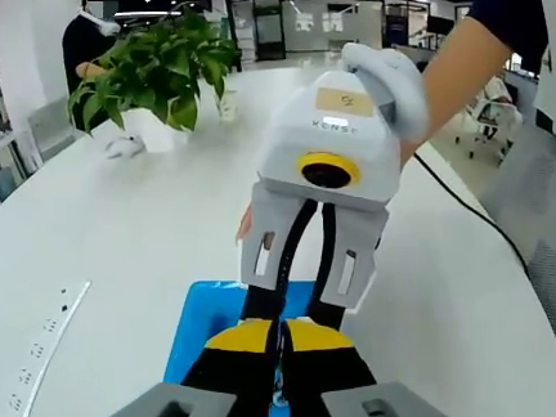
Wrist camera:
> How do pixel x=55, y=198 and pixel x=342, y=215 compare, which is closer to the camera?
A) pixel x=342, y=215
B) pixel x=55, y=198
A) pixel x=342, y=215
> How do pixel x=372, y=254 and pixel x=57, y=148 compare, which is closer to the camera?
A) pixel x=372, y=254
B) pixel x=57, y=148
A) pixel x=372, y=254
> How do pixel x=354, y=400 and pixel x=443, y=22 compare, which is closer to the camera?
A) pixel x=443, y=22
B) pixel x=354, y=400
B) pixel x=354, y=400
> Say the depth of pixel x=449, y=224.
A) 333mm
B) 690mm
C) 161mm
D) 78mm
A) 333mm
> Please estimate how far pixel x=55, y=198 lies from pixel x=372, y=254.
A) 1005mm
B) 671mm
B) 671mm
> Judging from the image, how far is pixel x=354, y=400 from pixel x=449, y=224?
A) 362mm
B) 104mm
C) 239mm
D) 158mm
A) 362mm
